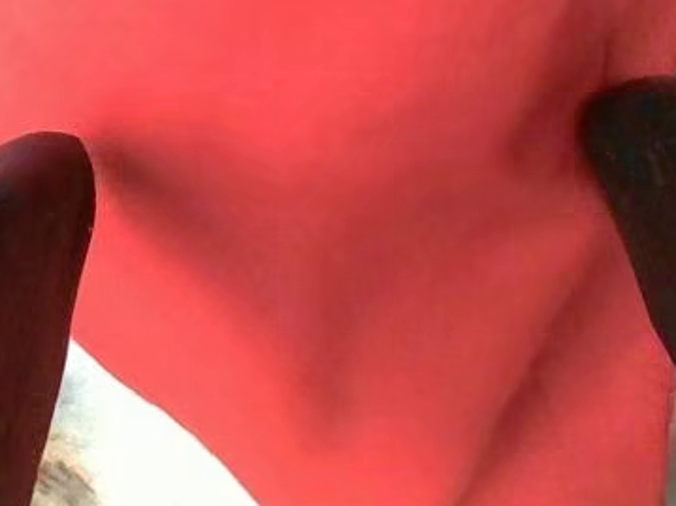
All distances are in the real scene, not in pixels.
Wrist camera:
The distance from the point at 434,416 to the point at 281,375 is 25 millimeters.
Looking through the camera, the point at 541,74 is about 89 millimeters away.
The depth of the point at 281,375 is 125 millimeters.
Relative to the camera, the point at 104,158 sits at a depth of 108 millimeters.
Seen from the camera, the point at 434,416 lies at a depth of 125 millimeters.
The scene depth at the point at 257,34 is 87 millimeters.
